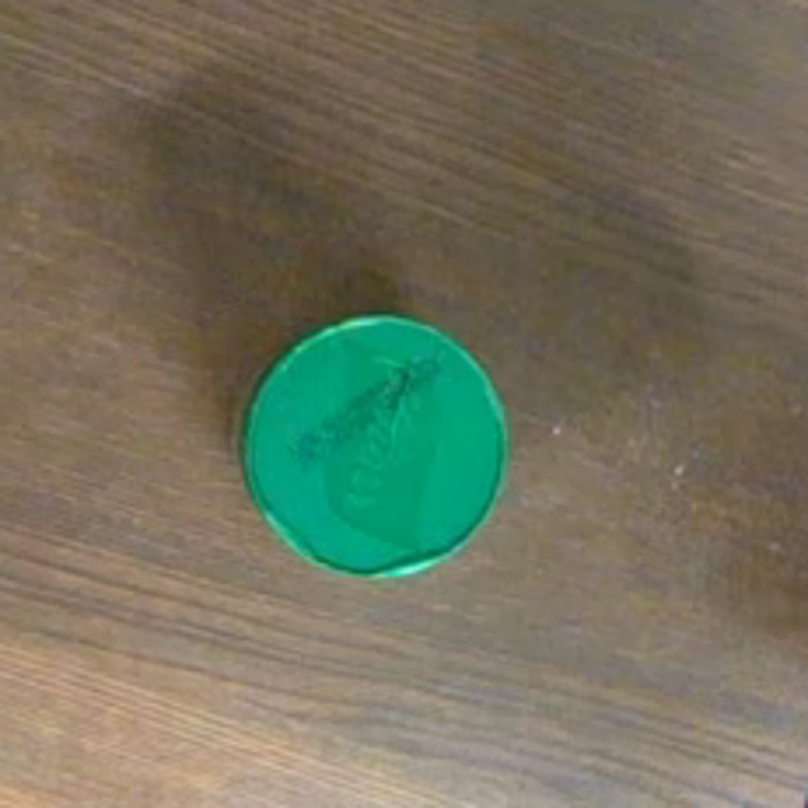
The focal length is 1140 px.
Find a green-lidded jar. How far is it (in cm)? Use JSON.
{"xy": [372, 442], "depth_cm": 28.6}
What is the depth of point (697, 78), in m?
0.37
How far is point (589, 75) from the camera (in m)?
0.37
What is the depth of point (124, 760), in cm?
36.6
